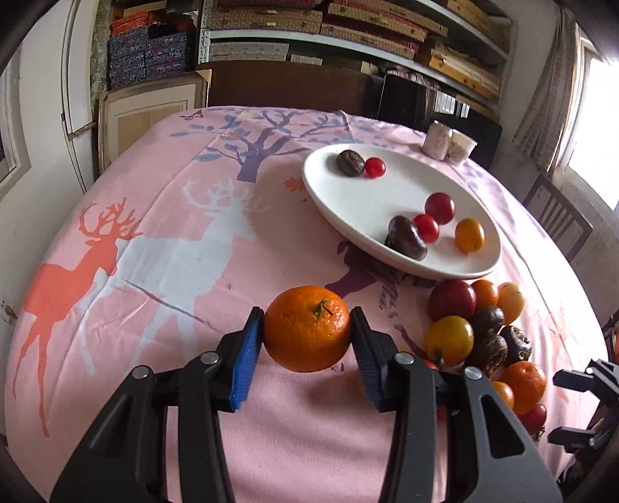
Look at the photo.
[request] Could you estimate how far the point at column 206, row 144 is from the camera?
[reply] 33.8 cm
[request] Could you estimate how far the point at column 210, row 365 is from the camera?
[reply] 7.2 cm
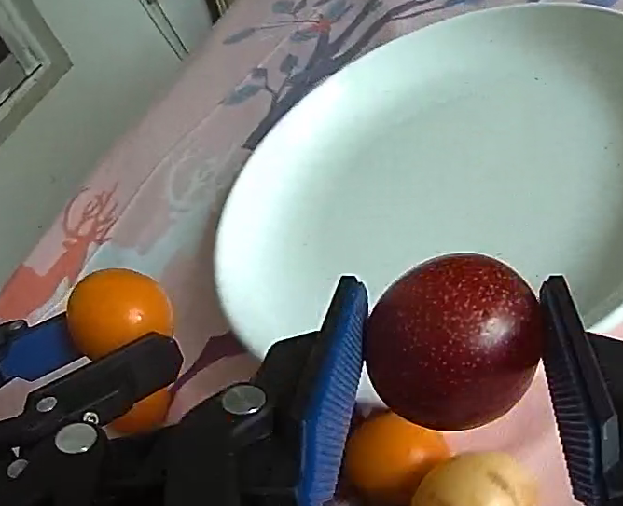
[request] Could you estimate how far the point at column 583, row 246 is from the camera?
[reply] 22.3 cm
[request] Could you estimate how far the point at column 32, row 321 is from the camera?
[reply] 42.4 cm
